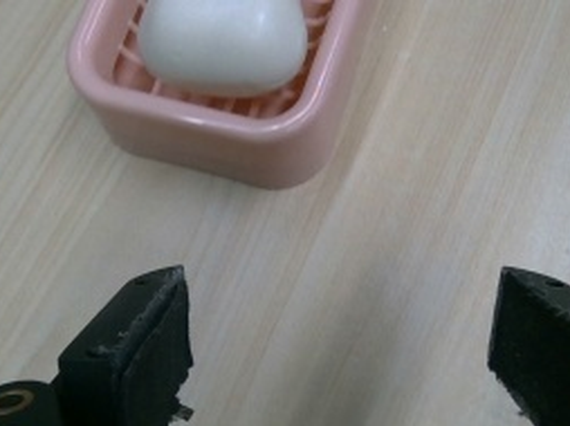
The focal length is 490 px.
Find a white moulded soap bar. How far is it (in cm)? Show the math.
Location: (223, 48)
Endpoints: (140, 48), (306, 48)
Size in pixels = 306 - 140 = 166 px
Real size: about 4.9 cm
Distance from the camera = focal length * real size / size in pixels = 490 * 4.9 / 166 = 14.5 cm
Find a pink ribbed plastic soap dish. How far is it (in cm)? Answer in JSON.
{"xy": [261, 140], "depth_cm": 14.2}
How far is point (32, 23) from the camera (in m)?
0.194
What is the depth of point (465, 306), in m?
0.160
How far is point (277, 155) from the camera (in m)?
0.150
